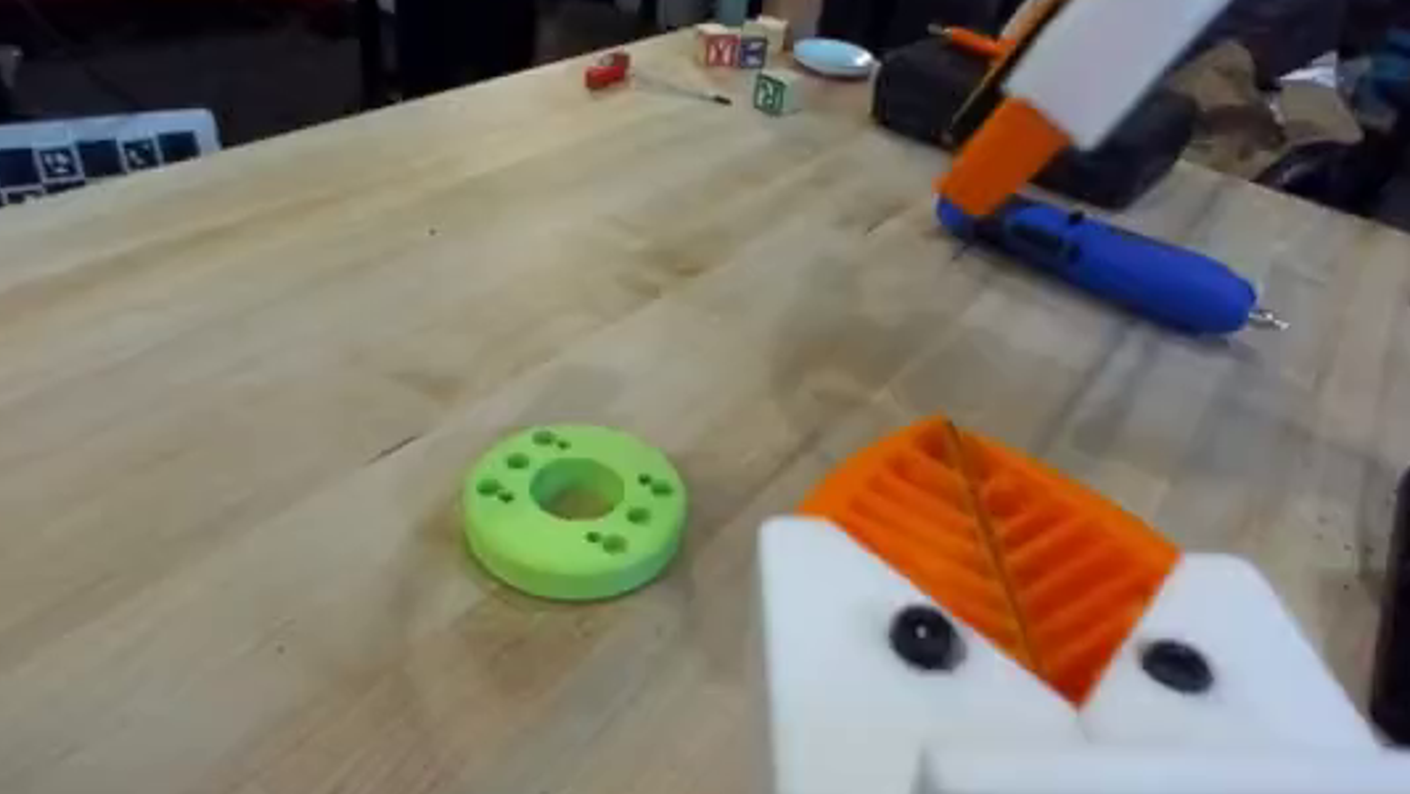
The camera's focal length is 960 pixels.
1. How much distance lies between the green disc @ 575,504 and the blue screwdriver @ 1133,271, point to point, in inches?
15.5 inches
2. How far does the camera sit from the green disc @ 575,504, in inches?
15.9 inches
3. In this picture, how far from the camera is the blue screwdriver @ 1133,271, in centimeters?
59.7 centimeters
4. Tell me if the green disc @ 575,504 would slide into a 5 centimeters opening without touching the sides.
no
